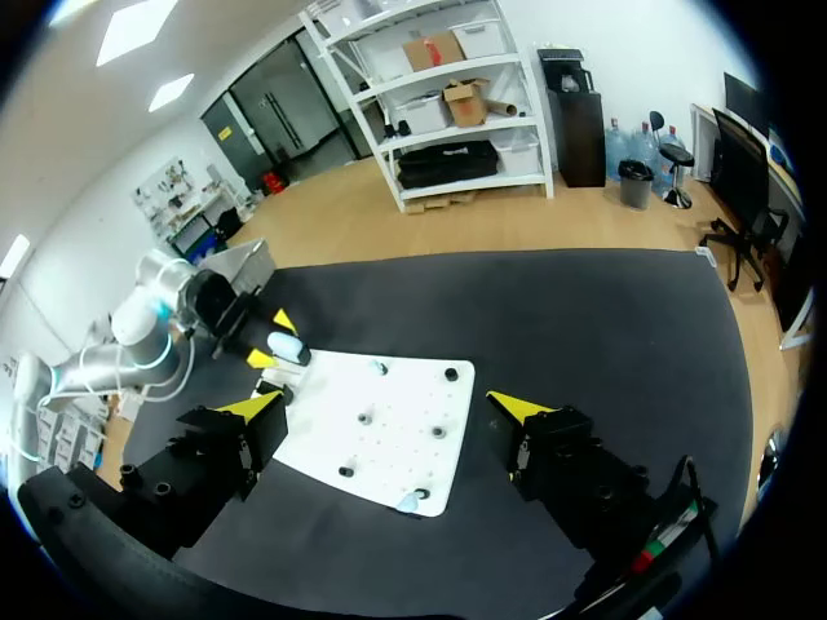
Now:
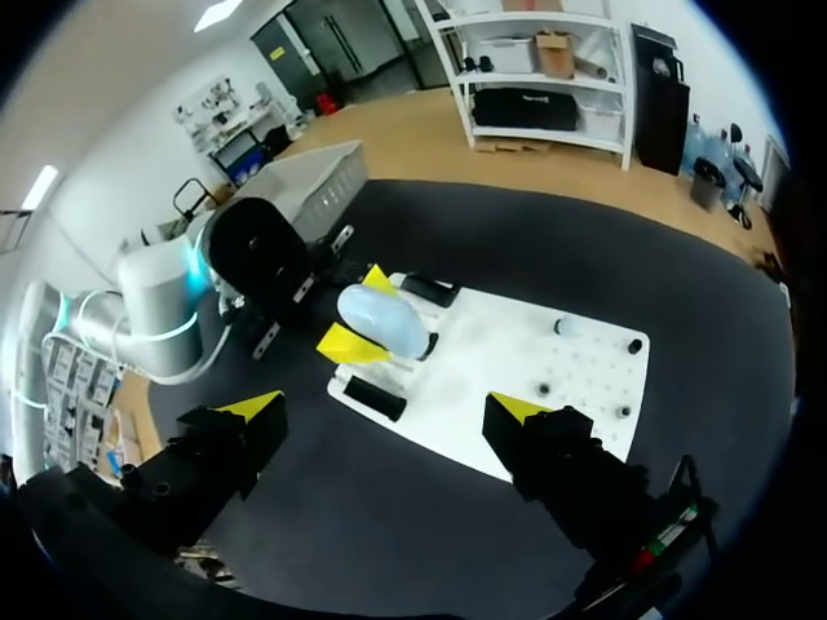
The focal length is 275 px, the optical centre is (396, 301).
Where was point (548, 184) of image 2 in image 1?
[474, 232]
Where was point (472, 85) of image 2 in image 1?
[396, 151]
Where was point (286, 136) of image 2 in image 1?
[237, 218]
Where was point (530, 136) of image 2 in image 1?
[454, 189]
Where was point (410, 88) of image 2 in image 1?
[347, 159]
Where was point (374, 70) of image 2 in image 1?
[315, 144]
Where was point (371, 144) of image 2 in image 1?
[313, 221]
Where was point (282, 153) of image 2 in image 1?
[234, 235]
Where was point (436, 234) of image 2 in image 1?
[310, 310]
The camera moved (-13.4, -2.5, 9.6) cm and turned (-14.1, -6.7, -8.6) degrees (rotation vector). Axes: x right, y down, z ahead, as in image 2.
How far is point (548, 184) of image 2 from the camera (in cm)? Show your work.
Same point in image 1: (474, 232)
Lens distortion: too large to triangulate
Estimated depth ≈ 131.2 cm
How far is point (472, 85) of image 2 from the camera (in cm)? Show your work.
Same point in image 1: (396, 151)
Lens distortion: too large to triangulate
Estimated depth ≈ 159.5 cm
